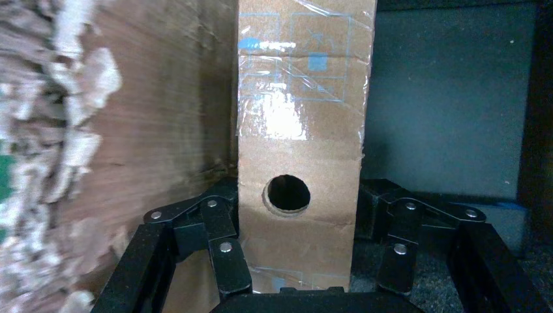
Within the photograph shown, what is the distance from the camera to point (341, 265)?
0.429 ft

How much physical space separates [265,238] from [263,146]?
0.04 meters

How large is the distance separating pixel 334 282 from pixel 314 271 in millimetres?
11

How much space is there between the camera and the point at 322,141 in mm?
121

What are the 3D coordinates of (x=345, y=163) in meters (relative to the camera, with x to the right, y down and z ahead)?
(0.029, 0.002, 0.122)

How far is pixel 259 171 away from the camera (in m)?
0.13

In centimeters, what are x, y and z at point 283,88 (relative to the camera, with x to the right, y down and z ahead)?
(0.3, -3.0, 11.9)

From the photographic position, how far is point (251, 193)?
0.426ft

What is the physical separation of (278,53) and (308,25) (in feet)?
0.05

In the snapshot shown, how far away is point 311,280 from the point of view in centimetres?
13.3

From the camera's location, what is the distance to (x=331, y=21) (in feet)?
0.37

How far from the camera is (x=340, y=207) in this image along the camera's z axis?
0.13m

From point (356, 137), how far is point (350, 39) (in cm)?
3.9

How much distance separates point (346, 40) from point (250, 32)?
0.04 m

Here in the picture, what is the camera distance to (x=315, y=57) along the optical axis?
4.53 inches

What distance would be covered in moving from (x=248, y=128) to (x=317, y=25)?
5.0 cm

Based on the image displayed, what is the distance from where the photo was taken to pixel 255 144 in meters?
0.12

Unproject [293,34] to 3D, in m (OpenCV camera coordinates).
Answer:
(0.006, -0.051, 0.115)
